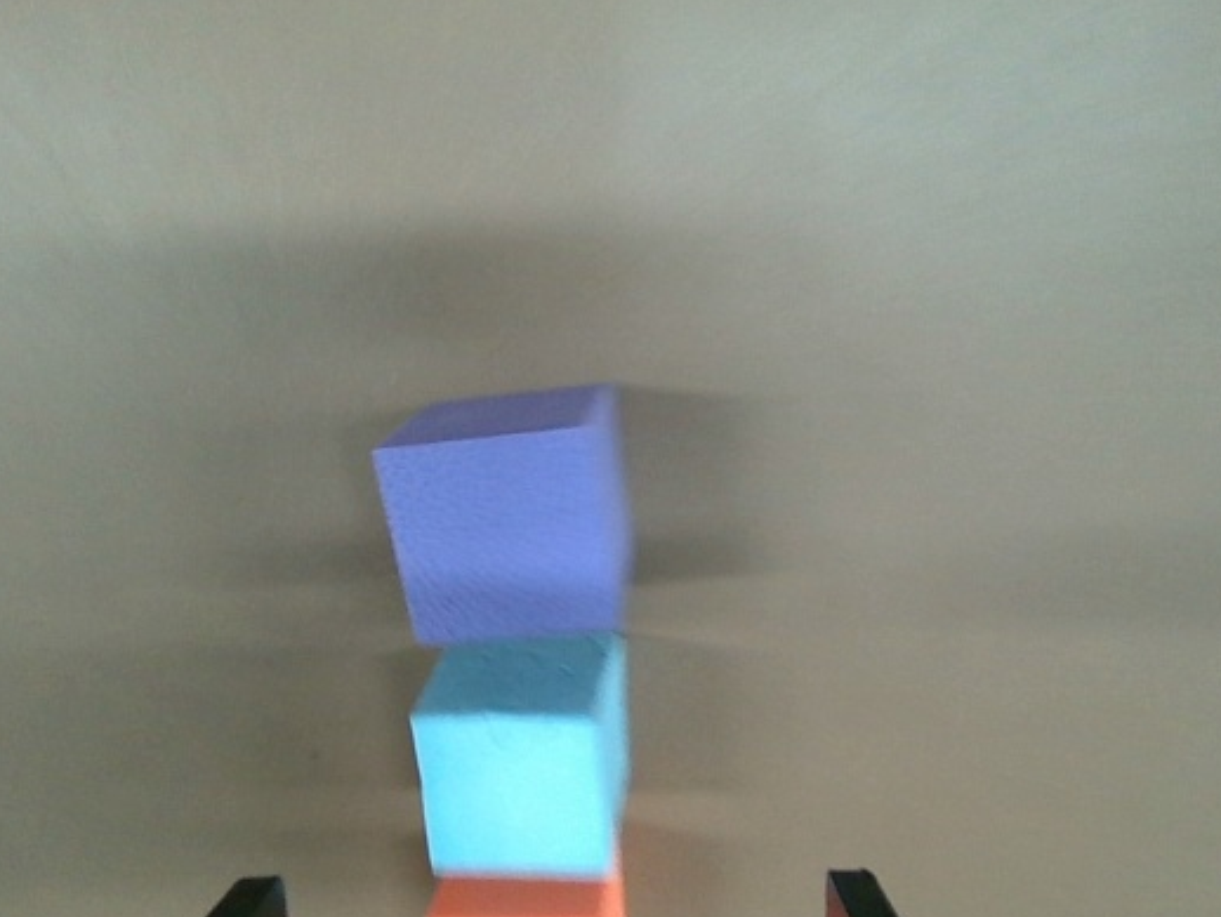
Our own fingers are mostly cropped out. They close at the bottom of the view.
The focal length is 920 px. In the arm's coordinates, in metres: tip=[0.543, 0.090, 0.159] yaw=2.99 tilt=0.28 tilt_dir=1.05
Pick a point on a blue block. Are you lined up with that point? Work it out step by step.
Blue block: pixel (505, 500)
Spot straight below the gripper: (613, 633)
Error right in the image ~ -0.029 m
Error up in the image ~ 0.039 m
Image right, in the arm's axes = (cos(yaw), sin(yaw)) = (cos(2.99), sin(2.99)) = (-0.989, 0.151)
Image up, in the arm's axes = (-sin(yaw), cos(yaw)) = (-0.151, -0.989)
Move = error right * image right + error up * image up = -0.029 * (-0.989, 0.151) + 0.039 * (-0.151, -0.989) = (0.023, -0.043) m
Target = tip + move = (0.543, 0.090) + (0.023, -0.043) = (0.566, 0.047) m
Length of the move = sqrt(0.023**2 + (-0.043)**2) = 0.049 m
Lined up (within 0.02 m)? 0.049 >= 0.02, so no
